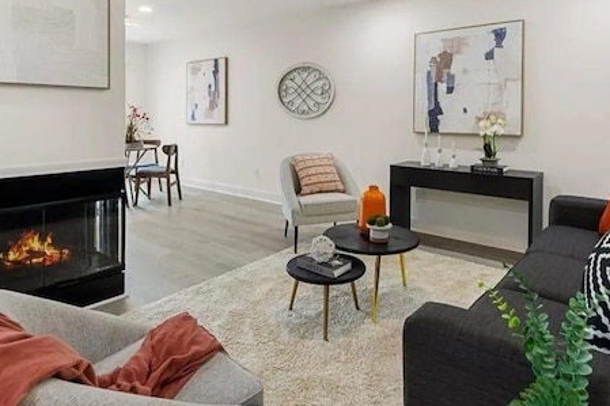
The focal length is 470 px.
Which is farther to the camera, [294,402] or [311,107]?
[311,107]

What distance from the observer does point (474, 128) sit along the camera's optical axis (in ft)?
14.5

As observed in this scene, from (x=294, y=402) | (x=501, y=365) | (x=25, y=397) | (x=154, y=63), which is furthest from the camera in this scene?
(x=154, y=63)

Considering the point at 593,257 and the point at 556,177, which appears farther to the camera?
the point at 556,177

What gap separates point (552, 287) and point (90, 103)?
2871mm

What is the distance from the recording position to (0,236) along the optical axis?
2.75 meters

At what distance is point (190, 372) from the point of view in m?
1.43

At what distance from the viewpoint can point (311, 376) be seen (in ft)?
7.34

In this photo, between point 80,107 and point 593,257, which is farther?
point 80,107

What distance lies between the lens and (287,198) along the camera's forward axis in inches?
172

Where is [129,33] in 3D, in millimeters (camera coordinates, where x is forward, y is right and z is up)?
(7344, -2760, 2688)

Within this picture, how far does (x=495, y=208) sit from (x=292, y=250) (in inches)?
77.4

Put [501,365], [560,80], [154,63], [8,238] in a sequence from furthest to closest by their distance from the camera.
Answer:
[154,63] > [560,80] > [8,238] > [501,365]

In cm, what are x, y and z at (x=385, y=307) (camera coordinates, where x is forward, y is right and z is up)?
(302, 52, -67)

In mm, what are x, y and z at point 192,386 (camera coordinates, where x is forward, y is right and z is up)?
(1381, -324, -529)

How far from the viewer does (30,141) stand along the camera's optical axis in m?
2.79

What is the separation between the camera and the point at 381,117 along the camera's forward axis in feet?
17.1

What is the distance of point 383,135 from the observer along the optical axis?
520 cm

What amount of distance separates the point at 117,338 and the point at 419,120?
3883mm

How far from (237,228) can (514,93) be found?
311 cm

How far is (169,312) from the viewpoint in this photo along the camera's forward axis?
2998 mm

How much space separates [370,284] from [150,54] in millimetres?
6775

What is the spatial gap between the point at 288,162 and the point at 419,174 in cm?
128
